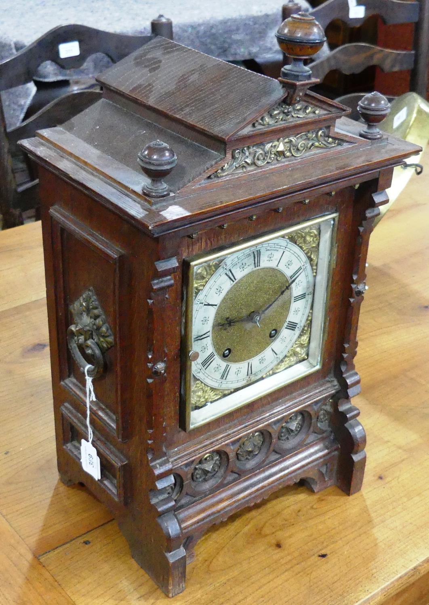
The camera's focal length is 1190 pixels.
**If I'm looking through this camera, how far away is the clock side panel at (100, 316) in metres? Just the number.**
0.889

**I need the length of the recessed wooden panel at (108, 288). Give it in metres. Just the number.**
0.170

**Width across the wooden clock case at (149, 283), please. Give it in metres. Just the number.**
0.234

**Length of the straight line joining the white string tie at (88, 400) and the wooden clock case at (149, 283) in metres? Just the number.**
0.145

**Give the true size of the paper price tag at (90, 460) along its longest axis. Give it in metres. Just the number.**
0.034

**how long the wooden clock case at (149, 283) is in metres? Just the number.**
0.398

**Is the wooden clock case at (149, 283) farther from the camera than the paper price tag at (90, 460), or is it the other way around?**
paper price tag

